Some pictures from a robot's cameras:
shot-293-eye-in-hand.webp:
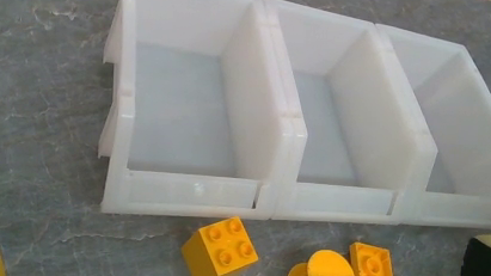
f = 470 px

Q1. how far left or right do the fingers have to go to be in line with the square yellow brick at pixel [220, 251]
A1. Roughly 0.6 cm left for the square yellow brick at pixel [220, 251].

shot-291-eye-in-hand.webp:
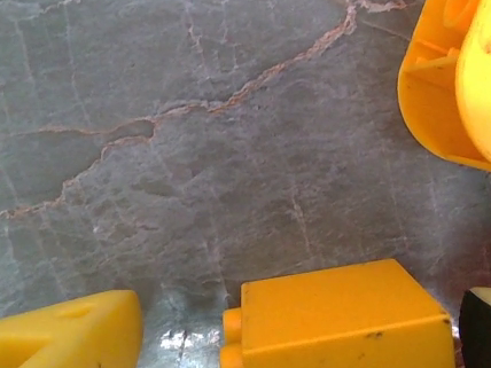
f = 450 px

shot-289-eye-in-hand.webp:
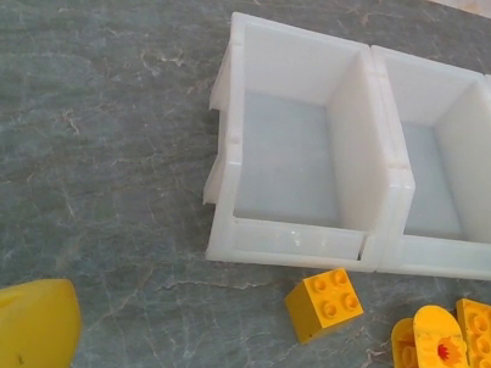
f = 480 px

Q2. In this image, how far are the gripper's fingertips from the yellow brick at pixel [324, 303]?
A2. Looks like 21.8 cm.

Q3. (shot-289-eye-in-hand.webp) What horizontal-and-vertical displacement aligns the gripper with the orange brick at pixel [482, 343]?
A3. About 13.0 cm right and 22.9 cm down.

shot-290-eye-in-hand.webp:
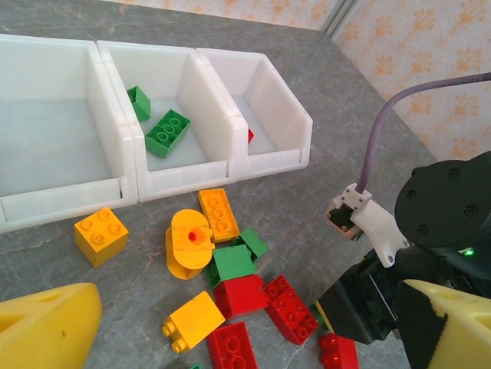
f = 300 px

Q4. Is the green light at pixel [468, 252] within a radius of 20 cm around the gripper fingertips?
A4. yes

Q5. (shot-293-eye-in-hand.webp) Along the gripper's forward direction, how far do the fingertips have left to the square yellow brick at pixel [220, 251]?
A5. Around 15.3 cm to go.

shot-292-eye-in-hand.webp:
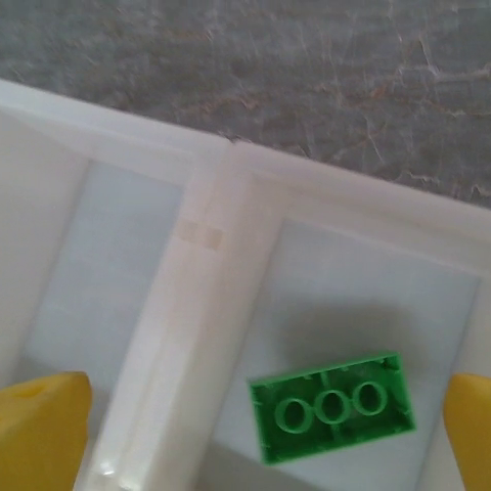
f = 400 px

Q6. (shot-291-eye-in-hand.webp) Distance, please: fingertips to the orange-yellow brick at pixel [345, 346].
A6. I estimate 1.9 cm.

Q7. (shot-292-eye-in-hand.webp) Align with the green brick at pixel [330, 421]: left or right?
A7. Right, I think.

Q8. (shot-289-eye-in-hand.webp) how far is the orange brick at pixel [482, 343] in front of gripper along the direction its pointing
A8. About 18.1 cm, forward only.

